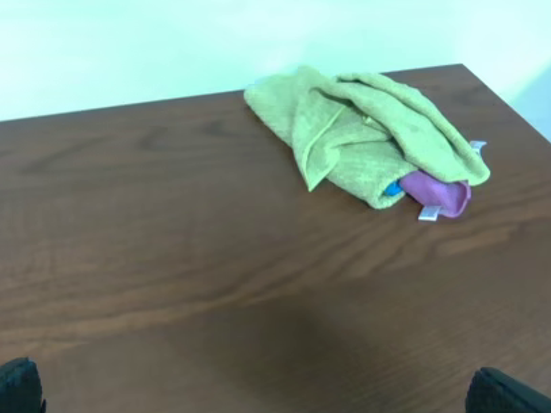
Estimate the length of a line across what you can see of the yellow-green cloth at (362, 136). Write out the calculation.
Physical span ≈ 31.3 cm
Edge pixels: (250, 106), (488, 171)
Span in the image = √((488 - 250)² + (171 - 106)²) = 247 px
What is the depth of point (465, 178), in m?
0.489
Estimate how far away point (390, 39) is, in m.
0.689
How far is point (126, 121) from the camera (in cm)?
58.8
